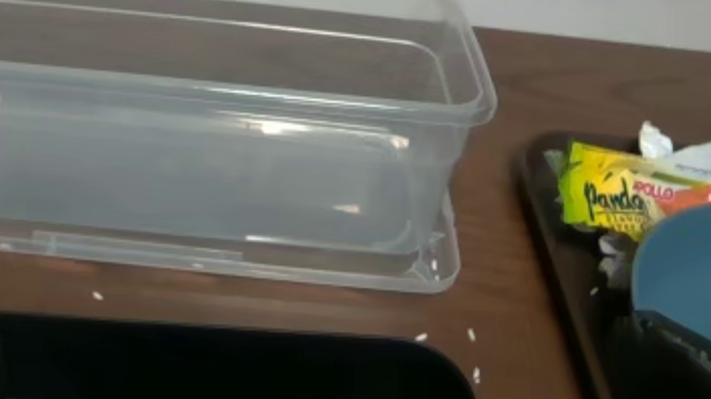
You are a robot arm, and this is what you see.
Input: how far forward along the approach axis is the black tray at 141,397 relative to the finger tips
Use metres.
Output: 0.11
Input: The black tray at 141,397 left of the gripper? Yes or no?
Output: Yes.
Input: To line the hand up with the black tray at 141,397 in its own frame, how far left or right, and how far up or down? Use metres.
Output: left 0.06 / down 0.14
